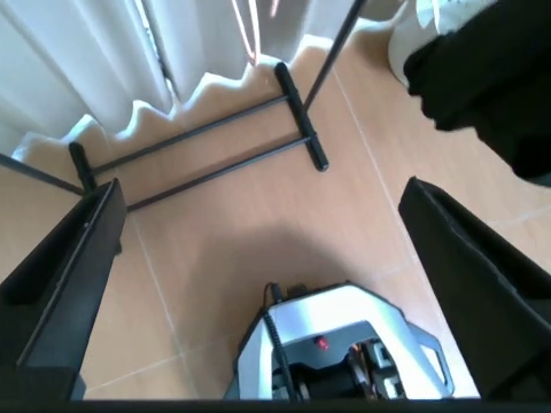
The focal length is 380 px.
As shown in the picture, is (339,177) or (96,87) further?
(339,177)

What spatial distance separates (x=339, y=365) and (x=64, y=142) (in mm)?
1098

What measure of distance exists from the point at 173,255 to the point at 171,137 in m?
0.40

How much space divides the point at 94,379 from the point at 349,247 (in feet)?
2.96

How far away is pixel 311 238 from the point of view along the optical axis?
4.020ft

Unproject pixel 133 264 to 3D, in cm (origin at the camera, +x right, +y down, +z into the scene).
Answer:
(-45.7, 18.7, 116.0)

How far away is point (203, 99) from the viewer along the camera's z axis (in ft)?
4.13

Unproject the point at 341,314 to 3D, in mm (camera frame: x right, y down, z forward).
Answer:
(165, 277, 971)

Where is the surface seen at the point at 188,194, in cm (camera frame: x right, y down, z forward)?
(-28.8, -4.0, 120.9)

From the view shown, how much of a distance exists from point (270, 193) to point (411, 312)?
584 millimetres

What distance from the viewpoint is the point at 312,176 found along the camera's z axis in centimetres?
125.7

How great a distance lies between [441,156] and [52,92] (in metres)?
1.21

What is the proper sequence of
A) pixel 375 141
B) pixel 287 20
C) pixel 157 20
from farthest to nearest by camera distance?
pixel 375 141
pixel 287 20
pixel 157 20

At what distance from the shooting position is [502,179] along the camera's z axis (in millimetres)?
1310

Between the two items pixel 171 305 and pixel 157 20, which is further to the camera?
pixel 171 305

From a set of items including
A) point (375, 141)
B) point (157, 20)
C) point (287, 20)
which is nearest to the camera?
point (157, 20)

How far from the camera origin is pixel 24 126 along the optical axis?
1.04 metres

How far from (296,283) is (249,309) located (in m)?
0.17

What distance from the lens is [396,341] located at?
3.213 ft

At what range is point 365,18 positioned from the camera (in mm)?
1304

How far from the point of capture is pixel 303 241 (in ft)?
4.00

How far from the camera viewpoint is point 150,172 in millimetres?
1207
